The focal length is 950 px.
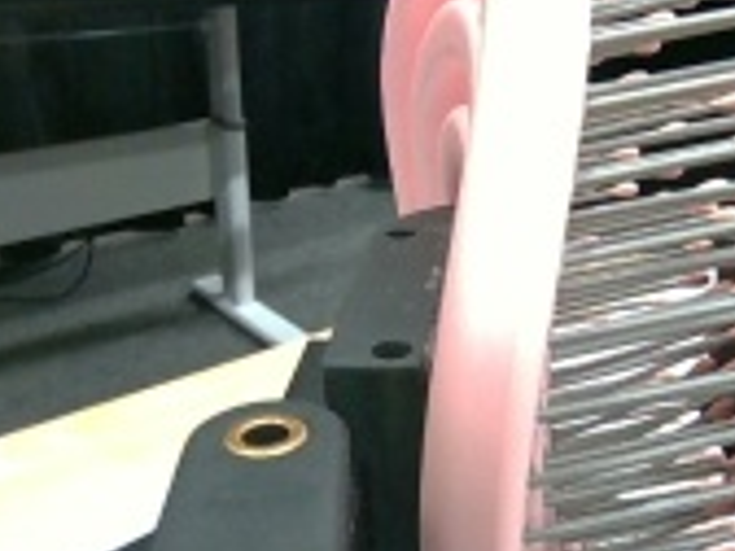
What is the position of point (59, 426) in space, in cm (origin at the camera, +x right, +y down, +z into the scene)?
(-13.5, 6.8, 45.0)

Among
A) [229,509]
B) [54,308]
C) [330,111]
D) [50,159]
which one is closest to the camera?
[229,509]

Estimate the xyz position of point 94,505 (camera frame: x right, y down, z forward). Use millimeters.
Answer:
(-101, 87, 376)

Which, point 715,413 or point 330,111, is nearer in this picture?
point 715,413

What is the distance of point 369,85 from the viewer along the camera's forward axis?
240.9 centimetres

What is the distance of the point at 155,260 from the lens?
7.276 ft

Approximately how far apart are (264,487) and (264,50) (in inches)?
87.75

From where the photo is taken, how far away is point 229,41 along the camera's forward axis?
166.8 cm

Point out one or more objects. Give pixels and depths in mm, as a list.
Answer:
- pink hairbrush (522, 347): 75 mm

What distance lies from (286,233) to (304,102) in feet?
1.050

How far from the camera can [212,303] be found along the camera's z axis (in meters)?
1.983

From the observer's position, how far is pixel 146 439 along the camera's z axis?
435 mm

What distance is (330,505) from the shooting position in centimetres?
7.0

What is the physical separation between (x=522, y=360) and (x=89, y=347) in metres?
1.862

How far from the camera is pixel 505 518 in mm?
76

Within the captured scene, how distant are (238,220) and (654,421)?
1743mm

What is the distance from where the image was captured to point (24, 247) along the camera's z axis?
2.100 metres

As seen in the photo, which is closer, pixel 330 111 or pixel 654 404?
pixel 654 404
